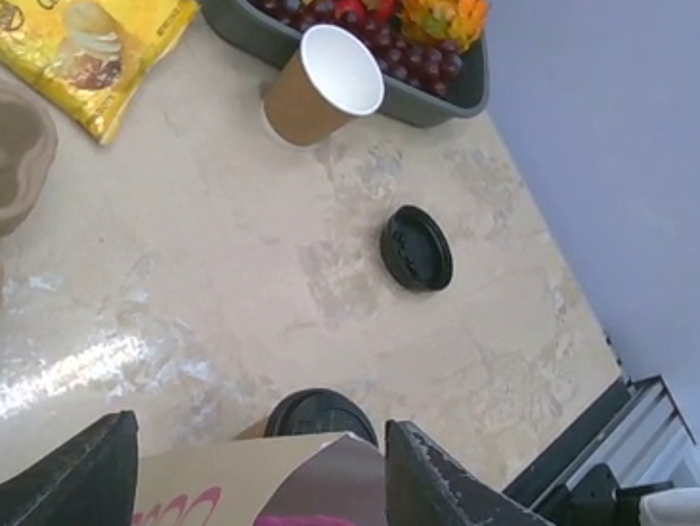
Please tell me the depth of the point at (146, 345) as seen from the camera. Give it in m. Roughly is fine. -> The point at (146, 345) has a depth from the camera of 0.55 m.
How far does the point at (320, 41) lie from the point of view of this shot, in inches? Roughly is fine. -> The z-distance from the camera to the point at (320, 41) is 26 in.
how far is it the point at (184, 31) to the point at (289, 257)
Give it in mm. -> The Euclidean distance from the point at (184, 31) to the point at (289, 257) measures 215 mm.
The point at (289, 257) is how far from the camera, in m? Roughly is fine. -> The z-distance from the camera to the point at (289, 257) is 0.67 m.
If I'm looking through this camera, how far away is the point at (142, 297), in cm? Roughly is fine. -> The distance from the camera to the point at (142, 297) is 56 cm.
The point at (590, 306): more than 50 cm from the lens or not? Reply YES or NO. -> YES
